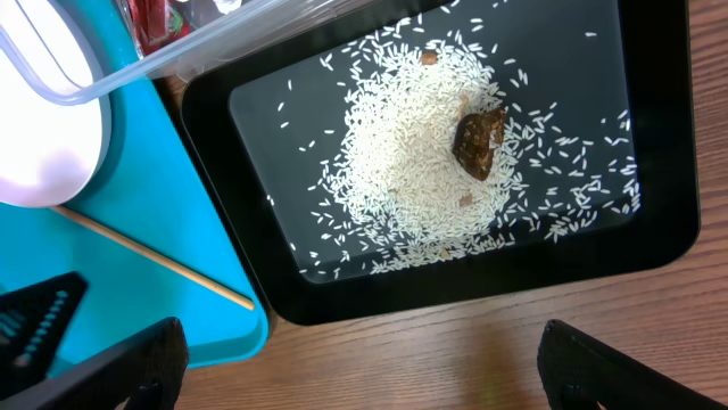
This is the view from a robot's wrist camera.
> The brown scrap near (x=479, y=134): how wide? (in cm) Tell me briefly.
I'd estimate 2.5 cm.
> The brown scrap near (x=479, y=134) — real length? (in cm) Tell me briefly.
Somewhere around 3.6 cm.
